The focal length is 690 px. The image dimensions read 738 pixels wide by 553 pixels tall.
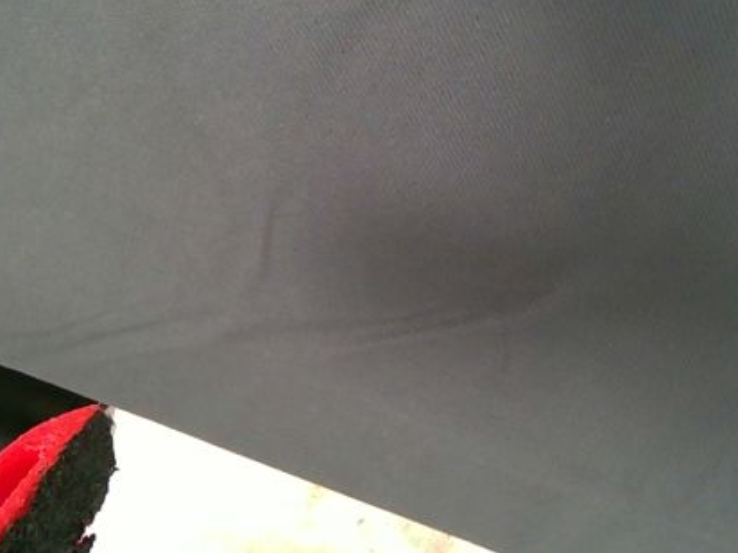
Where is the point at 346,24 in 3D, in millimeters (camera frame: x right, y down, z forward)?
(-5, -59, 159)

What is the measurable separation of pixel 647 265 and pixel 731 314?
0.097 feet

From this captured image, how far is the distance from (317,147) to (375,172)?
1.6cm

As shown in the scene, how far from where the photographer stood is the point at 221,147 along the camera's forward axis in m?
0.181

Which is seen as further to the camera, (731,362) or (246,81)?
(731,362)

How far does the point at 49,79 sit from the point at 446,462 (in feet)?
0.553

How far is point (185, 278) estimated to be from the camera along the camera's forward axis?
8.14 inches

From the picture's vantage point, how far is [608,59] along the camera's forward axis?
0.156 metres

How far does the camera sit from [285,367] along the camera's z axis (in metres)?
0.222

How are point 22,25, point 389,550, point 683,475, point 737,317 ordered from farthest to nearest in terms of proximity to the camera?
point 389,550
point 683,475
point 737,317
point 22,25

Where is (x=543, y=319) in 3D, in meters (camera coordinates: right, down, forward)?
(0.050, 0.012, 0.198)

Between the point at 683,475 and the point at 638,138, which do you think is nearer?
the point at 638,138

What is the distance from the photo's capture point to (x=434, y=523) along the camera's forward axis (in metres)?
0.257

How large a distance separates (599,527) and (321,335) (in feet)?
0.412

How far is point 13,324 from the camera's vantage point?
22.5 centimetres

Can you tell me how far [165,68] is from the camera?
0.171 meters

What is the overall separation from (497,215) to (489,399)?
66 mm

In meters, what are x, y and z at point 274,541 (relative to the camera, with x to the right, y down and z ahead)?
(-0.227, 0.642, 1.683)

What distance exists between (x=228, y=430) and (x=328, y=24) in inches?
5.67

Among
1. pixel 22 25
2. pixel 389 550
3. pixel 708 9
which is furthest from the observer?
pixel 389 550

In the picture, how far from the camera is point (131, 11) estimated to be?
0.164 metres

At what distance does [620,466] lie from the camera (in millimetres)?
228

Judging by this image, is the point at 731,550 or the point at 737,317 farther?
the point at 731,550
